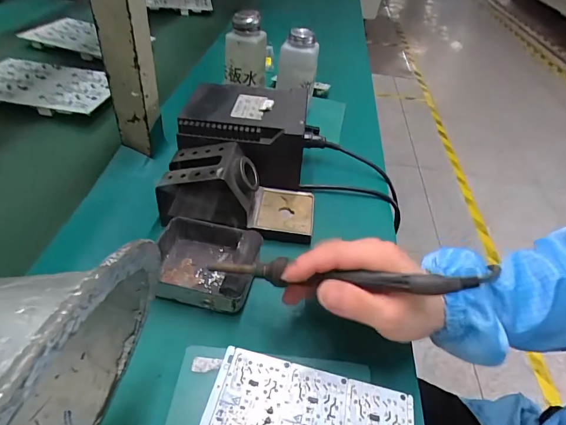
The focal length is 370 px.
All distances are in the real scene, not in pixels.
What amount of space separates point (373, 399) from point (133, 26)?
0.397 meters

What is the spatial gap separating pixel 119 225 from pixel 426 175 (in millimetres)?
1692

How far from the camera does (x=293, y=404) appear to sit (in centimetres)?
24.7

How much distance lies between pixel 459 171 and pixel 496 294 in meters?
1.786

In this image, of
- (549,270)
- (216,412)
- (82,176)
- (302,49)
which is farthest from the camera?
(82,176)

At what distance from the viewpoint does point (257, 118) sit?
1.324 feet

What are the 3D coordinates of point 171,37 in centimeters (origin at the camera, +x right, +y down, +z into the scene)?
(-28.8, -45.1, 94.7)

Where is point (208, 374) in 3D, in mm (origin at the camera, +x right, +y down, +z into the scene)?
(-56, 122, 276)

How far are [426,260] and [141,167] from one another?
0.338 meters

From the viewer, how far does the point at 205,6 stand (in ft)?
3.152

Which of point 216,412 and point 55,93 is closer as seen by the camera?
point 216,412

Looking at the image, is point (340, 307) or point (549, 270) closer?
point (340, 307)

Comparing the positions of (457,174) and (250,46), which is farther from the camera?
(457,174)

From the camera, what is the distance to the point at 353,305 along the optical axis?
0.819 ft

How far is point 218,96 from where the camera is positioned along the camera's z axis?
1.417 ft

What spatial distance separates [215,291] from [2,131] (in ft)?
1.466

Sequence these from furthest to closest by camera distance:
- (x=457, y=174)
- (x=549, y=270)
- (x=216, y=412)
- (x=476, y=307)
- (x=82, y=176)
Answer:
1. (x=457, y=174)
2. (x=82, y=176)
3. (x=549, y=270)
4. (x=476, y=307)
5. (x=216, y=412)

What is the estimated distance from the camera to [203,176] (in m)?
0.354

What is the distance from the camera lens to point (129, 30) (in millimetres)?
367

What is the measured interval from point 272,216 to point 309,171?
113mm

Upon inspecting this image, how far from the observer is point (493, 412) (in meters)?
0.431

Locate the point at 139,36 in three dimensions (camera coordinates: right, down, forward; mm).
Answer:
(-147, -179, 374)

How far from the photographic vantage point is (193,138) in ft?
1.301
